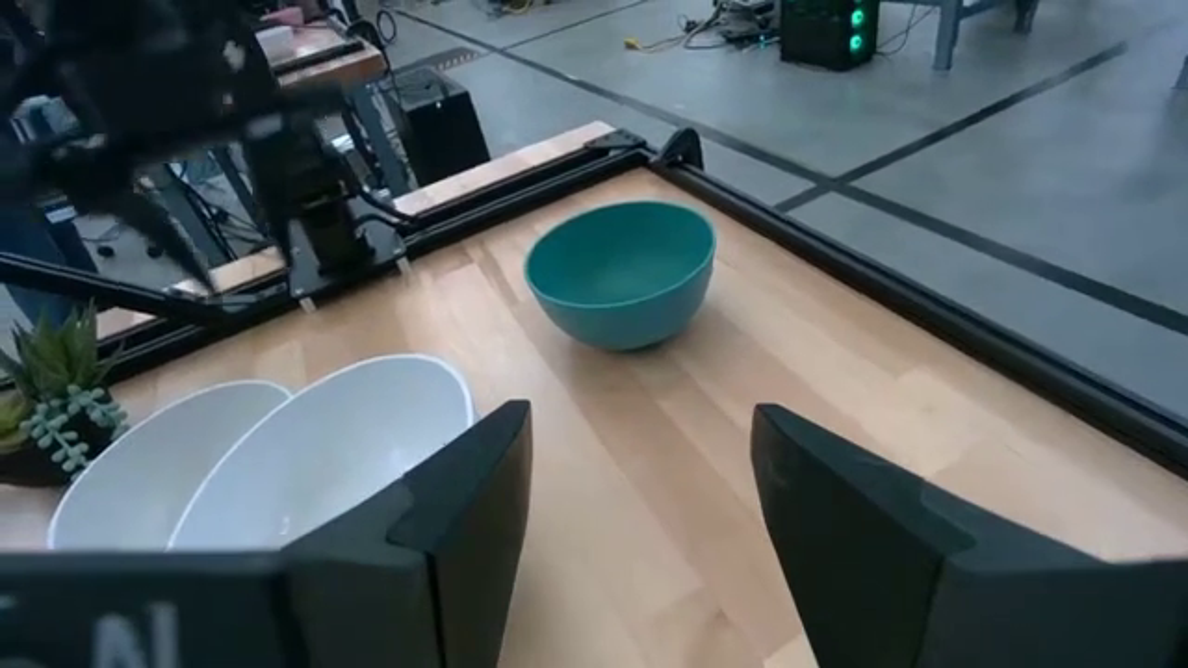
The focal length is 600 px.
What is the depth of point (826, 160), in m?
2.614
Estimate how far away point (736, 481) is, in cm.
36.5
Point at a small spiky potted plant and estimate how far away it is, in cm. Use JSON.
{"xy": [56, 398], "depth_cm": 46.6}
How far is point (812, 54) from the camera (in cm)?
348.3
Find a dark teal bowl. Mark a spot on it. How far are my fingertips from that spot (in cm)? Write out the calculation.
Where the fingertips would meet: pixel (650, 434), depth ≈ 10.9 cm
Dark teal bowl: pixel (622, 269), depth ≈ 53.8 cm
Ahead = object depth - fingertip depth = 53.8 - 10.9 = 42.9 cm
Right of the fingertips ≈ 1.7 cm
Down from the fingertips ≈ -7.5 cm
Distance = sqrt(ahead^2 + right^2 + down^2) = sqrt(42.9^2 + 1.7^2 + (-7.5)^2) = 43.6 cm
